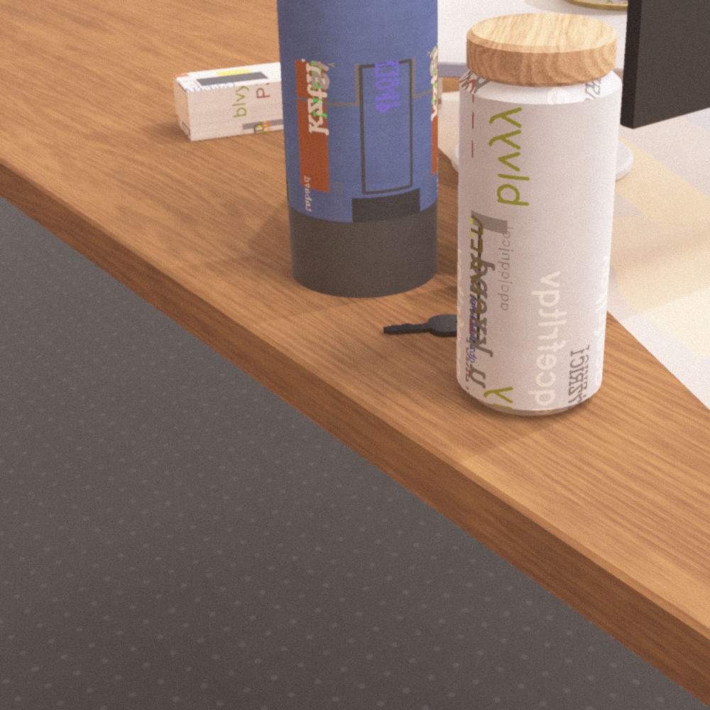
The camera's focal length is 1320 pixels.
Need depth of the key at (433, 326) from the camera. Report lengths in mm. Answer: 612 millimetres
Need depth of point (644, 248) from the camera. Report lengths in mm. Answer: 696 millimetres
Need depth of the jar at (535, 209) from the camera. Report lengths in mm. Answer: 495 millimetres
Need depth of point (466, 392) from the camera. Report lengths in mm. Answer: 562 millimetres
Need depth of point (495, 135) from the camera. Report lengths in mm. Answer: 489 millimetres
Need depth of point (501, 226) from the camera. Report lengths in mm. Answer: 503 millimetres
